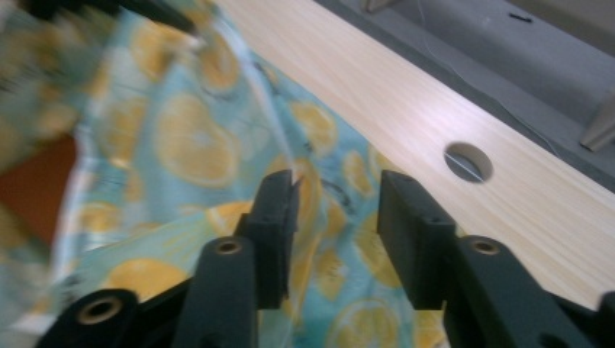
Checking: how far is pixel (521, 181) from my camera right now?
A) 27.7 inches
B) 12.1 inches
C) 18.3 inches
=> B) 12.1 inches
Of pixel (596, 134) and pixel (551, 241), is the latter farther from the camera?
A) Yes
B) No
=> B) No
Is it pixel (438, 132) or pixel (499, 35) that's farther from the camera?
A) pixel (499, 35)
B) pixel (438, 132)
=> A) pixel (499, 35)
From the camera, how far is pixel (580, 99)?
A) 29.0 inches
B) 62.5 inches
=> B) 62.5 inches
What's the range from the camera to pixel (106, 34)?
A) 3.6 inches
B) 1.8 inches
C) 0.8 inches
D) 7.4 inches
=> D) 7.4 inches
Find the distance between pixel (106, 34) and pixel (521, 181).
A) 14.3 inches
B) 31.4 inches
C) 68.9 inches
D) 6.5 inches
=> A) 14.3 inches
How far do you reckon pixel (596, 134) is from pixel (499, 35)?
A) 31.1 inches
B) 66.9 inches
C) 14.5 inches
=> A) 31.1 inches
